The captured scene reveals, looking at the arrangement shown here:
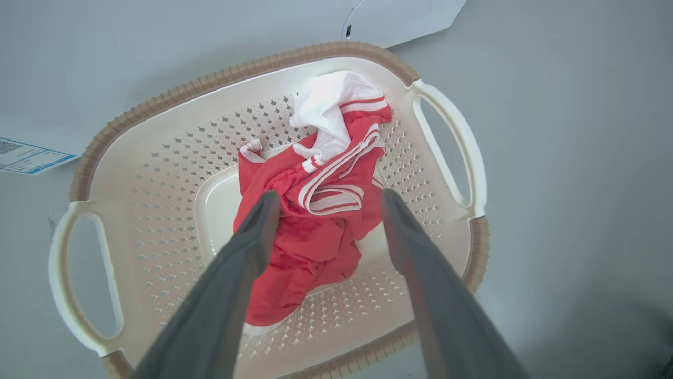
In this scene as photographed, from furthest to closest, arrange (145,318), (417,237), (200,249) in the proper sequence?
(200,249)
(145,318)
(417,237)

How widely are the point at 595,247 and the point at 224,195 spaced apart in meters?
0.509

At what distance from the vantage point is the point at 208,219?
1.129 feet

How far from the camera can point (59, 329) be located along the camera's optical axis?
0.328 metres

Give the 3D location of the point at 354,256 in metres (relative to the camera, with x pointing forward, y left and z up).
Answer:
(0.312, -0.023, -0.089)

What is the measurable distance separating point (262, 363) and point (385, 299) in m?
0.115

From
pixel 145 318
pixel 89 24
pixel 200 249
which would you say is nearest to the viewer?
pixel 89 24

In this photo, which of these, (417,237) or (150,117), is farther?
(150,117)

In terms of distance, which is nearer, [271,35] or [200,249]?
[271,35]

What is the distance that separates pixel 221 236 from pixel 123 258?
12.3 cm

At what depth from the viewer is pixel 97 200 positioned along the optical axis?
0.696ft

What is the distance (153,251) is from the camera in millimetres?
257

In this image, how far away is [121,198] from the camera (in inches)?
9.19

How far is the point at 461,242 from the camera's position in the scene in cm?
20.0

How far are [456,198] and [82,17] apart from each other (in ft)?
0.997

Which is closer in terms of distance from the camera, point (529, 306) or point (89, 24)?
point (89, 24)

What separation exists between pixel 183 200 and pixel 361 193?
220 mm

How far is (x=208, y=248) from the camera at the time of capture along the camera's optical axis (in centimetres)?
33.5

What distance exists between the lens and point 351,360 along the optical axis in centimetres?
17.5

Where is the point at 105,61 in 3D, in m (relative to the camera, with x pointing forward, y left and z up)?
(0.211, 0.194, 0.103)

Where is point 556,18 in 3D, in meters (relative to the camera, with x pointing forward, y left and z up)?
(0.399, -0.360, 0.266)

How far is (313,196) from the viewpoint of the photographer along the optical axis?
25.2 centimetres

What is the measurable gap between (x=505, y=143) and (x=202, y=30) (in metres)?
0.392
